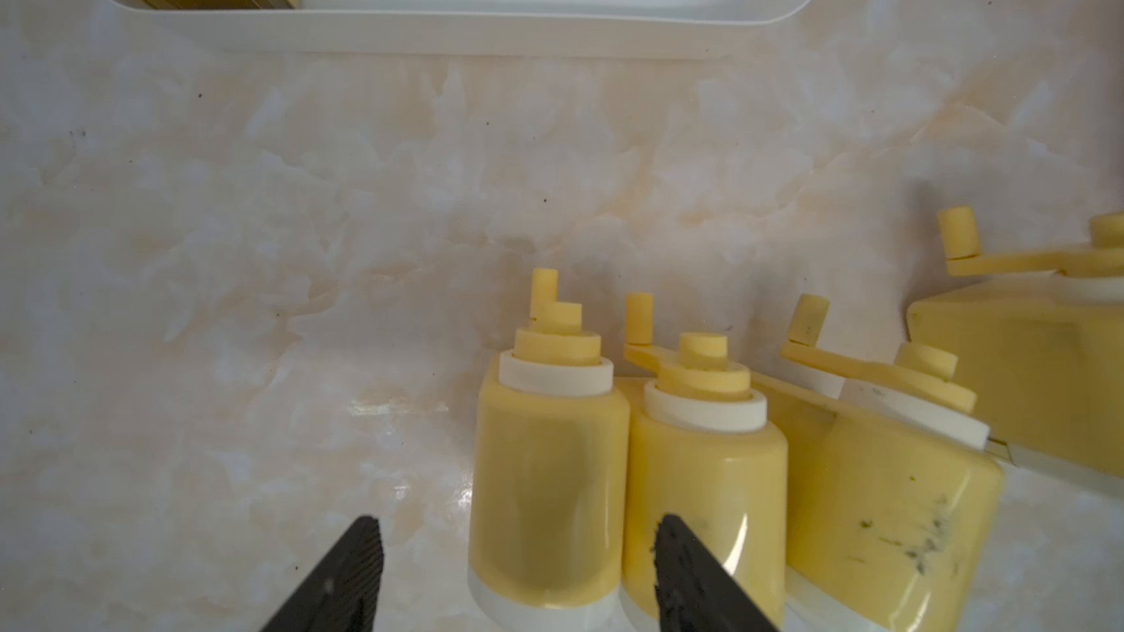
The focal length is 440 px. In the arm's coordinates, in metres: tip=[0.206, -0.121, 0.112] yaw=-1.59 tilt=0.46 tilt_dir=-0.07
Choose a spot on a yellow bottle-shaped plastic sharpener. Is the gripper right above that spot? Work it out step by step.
Yellow bottle-shaped plastic sharpener: at (553, 414)
Going straight down, the gripper lands at: (518, 497)
Error right in the picture ≈ 0.010 m
Error up in the picture ≈ 0.021 m
Picture right, in the arm's axes = (cos(yaw), sin(yaw)) = (cos(-1.59), sin(-1.59)) = (-0.019, -1.000)
Picture up, in the arm's axes = (-sin(yaw), cos(yaw)) = (1.000, -0.019)
Move = error right × picture right + error up × picture up = 0.010 × (-0.019, -1.000) + 0.021 × (1.000, -0.019) = (0.021, -0.010) m
New position = tip + move = (0.206, -0.121) + (0.021, -0.010) = (0.227, -0.131) m
Length of the move = √(0.021² + (-0.010)²) = 0.023 m
Lined up (within 0.02 m)? 0.023 ≥ 0.02, so no
